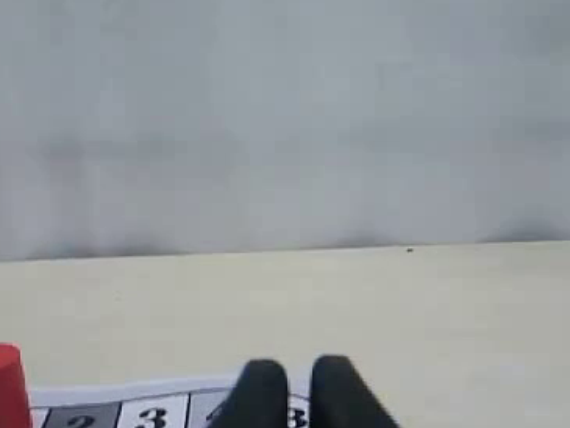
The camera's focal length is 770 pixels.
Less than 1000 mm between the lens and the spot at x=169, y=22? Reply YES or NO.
YES.
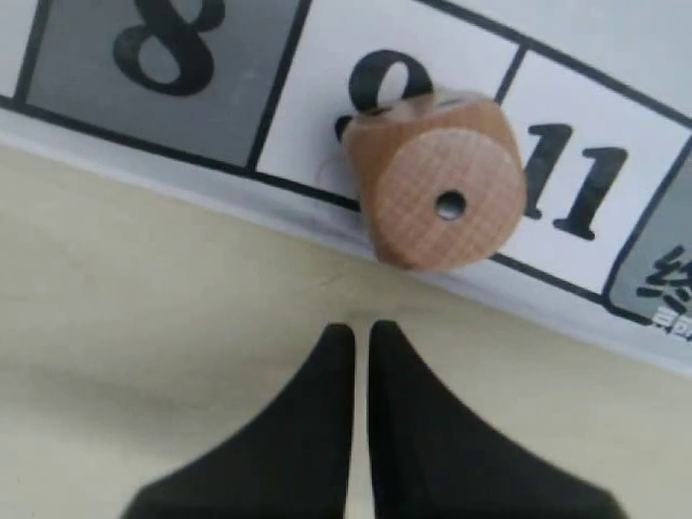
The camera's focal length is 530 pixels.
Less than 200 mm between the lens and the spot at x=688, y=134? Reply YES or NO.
YES.
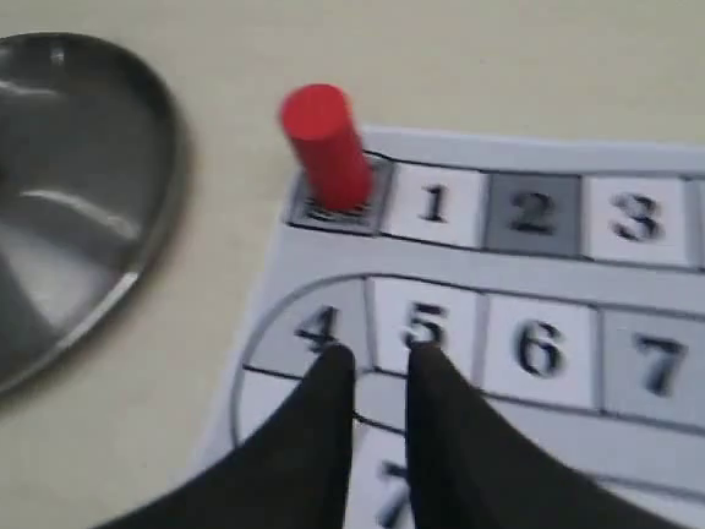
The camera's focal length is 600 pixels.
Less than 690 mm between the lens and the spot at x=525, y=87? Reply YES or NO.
YES.
